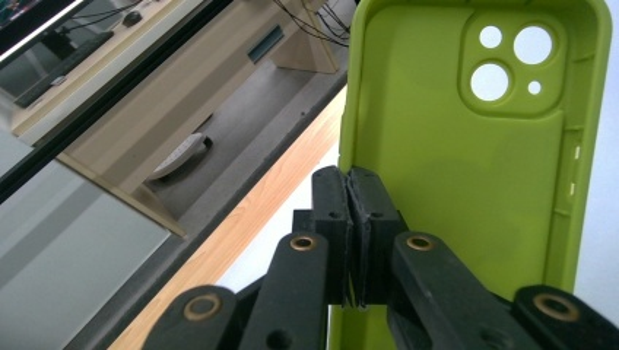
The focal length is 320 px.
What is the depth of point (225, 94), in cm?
143.3
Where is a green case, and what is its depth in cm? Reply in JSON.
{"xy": [517, 143], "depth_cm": 9.5}
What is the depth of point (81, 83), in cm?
105.9
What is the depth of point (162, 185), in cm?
187.1
